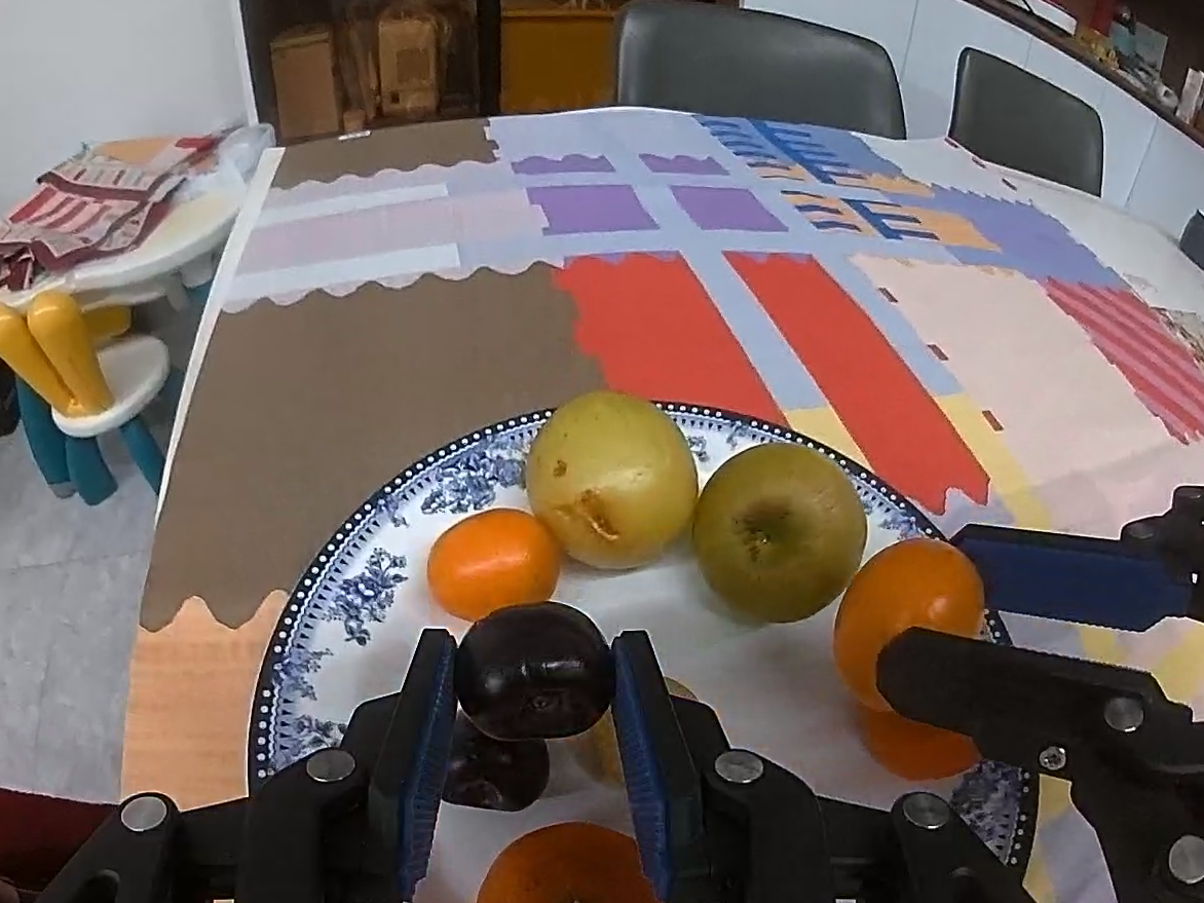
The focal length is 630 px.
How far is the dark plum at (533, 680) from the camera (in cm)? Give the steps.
Actual size ≈ 2.5 cm
Edges: (530, 604), (536, 737)
Apparent size = √((536 - 530)² + (737 - 604)²) = 133 px
Depth = focal length · actual size / apparent size = 630 · 2.5 / 133 = 11.8 cm
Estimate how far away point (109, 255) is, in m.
0.81
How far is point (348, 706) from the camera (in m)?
0.15
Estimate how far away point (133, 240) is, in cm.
83.5
